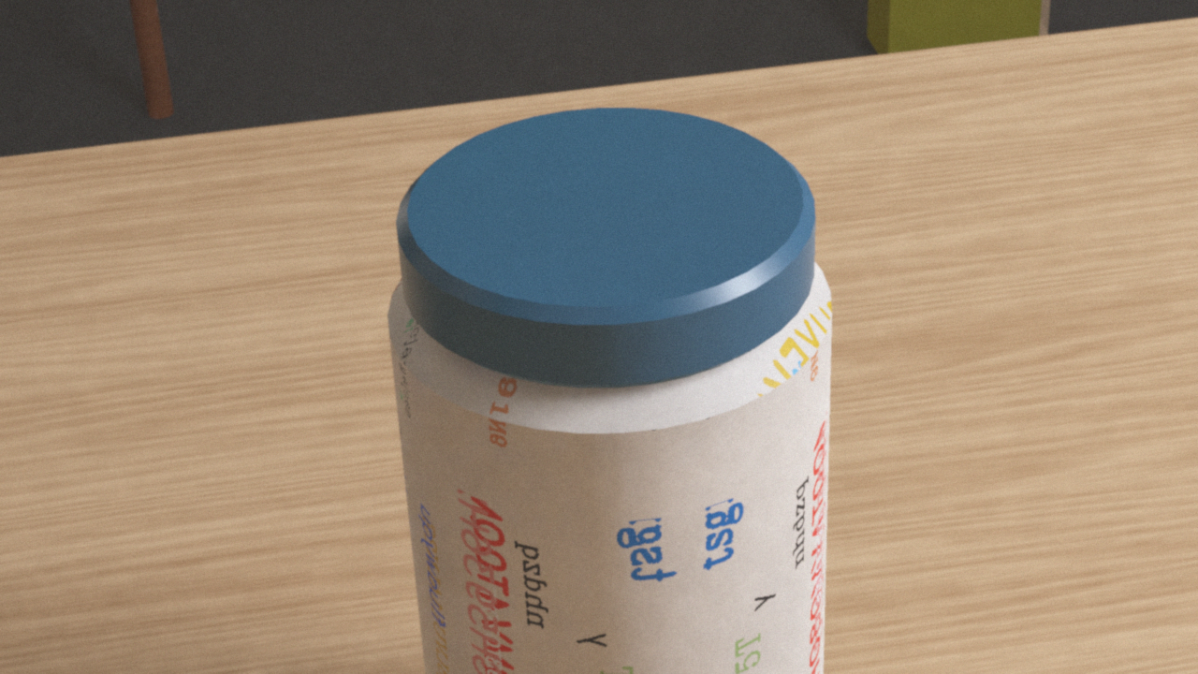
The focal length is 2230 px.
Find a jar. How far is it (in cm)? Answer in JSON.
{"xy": [614, 400], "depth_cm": 34.5}
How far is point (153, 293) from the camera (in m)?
0.614
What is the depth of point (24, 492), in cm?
54.0
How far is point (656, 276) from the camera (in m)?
0.343
